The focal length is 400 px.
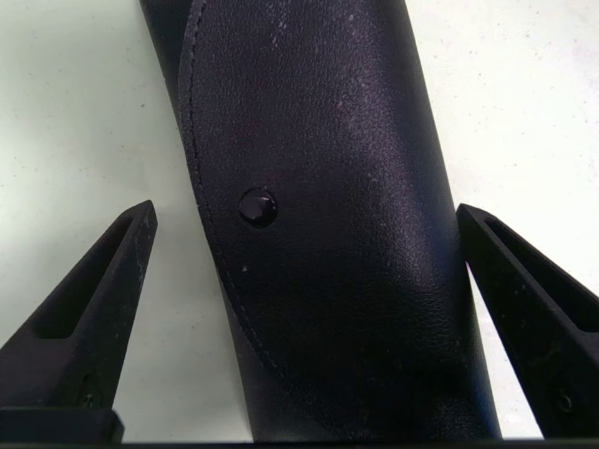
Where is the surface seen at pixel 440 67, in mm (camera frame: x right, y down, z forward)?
(47, -53, 139)

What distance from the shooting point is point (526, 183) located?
0.142 meters

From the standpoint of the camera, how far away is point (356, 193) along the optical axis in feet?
0.325

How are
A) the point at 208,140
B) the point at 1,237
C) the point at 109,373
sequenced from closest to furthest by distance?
the point at 109,373 < the point at 208,140 < the point at 1,237

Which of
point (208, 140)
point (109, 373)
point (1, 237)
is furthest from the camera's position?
point (1, 237)

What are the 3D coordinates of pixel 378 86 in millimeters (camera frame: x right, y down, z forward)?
(19, -33, 98)

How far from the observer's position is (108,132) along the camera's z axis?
0.434 ft

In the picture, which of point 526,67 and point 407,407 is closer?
point 407,407

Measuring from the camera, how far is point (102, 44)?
131 millimetres

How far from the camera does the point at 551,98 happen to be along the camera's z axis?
0.142m

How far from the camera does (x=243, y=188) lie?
0.103 m

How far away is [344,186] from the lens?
0.099 metres

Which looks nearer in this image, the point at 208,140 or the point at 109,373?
the point at 109,373

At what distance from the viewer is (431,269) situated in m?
0.101

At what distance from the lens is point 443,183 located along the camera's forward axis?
0.359 ft

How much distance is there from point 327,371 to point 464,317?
38 mm

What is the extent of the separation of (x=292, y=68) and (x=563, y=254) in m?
0.113

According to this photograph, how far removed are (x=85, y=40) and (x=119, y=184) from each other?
0.163 feet

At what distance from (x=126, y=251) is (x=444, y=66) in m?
0.118

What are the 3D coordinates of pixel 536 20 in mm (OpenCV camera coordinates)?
(80, -69, 141)

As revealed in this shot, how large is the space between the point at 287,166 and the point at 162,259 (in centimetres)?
6.1

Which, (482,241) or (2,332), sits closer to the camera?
(482,241)

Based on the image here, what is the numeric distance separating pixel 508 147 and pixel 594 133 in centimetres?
3.0
